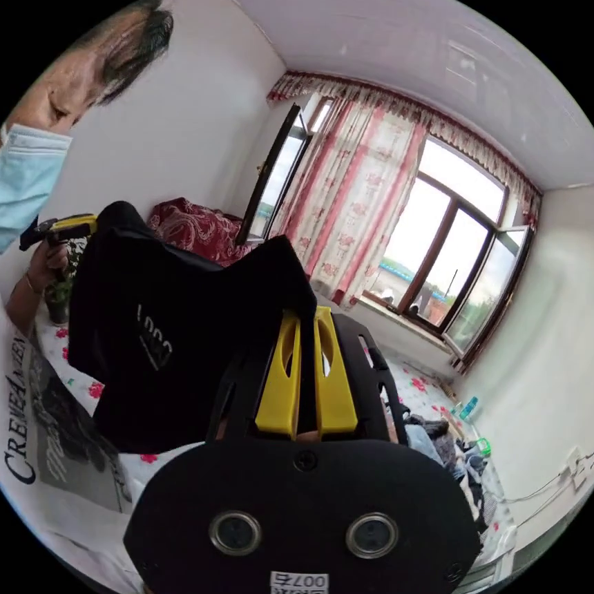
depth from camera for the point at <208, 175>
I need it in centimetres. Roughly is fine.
176 cm.
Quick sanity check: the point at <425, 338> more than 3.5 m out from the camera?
No.
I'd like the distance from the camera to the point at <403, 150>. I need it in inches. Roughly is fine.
65 in.
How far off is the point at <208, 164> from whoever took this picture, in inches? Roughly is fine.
66 in.
